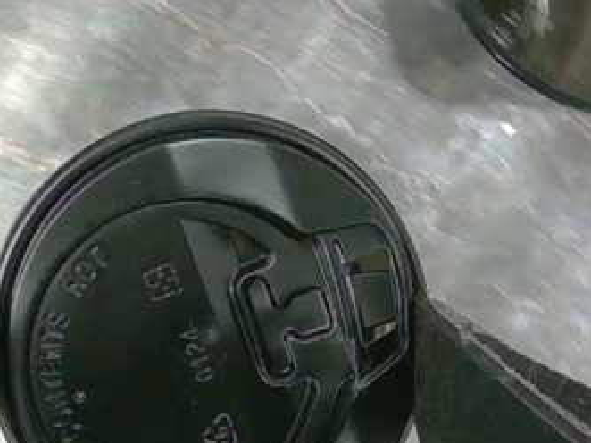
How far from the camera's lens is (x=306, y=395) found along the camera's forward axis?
14.6 cm

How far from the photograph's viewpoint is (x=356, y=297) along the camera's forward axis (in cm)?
14.6

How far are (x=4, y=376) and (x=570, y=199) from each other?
0.192 m

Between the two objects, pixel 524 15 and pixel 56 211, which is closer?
pixel 56 211

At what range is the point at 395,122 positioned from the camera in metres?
0.253

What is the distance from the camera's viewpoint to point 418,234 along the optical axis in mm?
255

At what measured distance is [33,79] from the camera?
9.30 inches

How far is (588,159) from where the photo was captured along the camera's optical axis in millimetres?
262

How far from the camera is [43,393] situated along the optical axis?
13.8cm

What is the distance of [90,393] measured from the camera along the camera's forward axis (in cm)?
14.0

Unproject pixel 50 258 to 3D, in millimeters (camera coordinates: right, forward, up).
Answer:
(-45, 139, -7)

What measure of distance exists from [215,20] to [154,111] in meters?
0.035

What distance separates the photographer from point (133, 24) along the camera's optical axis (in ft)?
0.788

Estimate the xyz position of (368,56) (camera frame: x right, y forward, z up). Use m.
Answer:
(0.022, 0.251, 0.053)

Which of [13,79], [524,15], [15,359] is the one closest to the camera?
[15,359]

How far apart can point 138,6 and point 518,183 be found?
0.135 meters

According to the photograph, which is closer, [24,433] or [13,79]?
[24,433]

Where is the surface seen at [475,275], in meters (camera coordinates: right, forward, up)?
(0.057, 0.258, -0.018)

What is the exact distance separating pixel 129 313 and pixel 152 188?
0.024 metres

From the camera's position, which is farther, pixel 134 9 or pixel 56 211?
pixel 134 9

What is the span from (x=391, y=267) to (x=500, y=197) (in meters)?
0.122

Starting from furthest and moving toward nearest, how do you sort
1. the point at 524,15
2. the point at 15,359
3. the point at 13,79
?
the point at 524,15 → the point at 13,79 → the point at 15,359

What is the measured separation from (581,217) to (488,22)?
70 mm
